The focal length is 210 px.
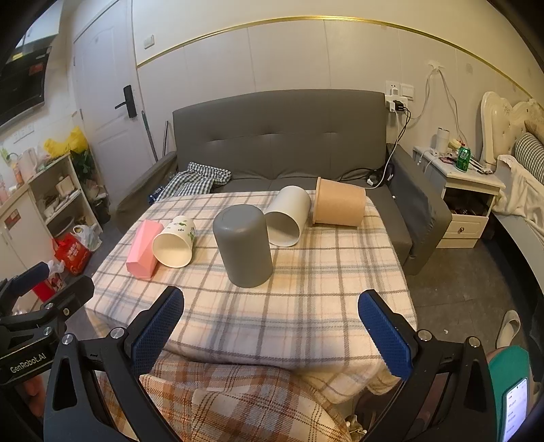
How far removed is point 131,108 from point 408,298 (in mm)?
1724

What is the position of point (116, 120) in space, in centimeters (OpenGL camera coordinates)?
(-121.1, 84.4, -113.9)

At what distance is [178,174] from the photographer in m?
0.990

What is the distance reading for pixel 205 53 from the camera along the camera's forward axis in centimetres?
82.3

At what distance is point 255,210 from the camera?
0.265 m

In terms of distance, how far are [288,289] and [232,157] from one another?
36.47 inches

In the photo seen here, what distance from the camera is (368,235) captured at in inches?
13.84

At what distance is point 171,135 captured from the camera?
3.761 ft

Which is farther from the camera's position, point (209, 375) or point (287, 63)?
point (287, 63)

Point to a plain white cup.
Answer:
(289, 219)

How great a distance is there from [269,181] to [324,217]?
722 millimetres

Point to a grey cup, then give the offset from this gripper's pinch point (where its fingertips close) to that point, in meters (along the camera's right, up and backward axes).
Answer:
(243, 245), offset (-0.034, 0.017, -0.117)

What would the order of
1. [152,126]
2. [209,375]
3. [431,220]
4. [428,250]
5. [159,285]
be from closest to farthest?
[209,375]
[159,285]
[431,220]
[428,250]
[152,126]

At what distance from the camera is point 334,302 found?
0.837 ft

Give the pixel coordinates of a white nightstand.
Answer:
[466, 204]

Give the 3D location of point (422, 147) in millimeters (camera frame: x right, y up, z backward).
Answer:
(858, 462, -900)

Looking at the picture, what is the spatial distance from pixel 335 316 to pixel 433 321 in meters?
0.757

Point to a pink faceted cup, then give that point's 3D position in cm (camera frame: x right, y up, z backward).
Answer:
(142, 248), at (-21.9, -3.4, -30.5)

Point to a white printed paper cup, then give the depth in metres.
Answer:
[175,241], 0.329 metres

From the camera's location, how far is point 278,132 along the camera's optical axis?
3.106ft

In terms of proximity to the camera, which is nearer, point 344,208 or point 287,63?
point 344,208

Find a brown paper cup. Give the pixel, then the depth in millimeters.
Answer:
[338, 202], 337 millimeters

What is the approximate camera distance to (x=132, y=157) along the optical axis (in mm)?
1332
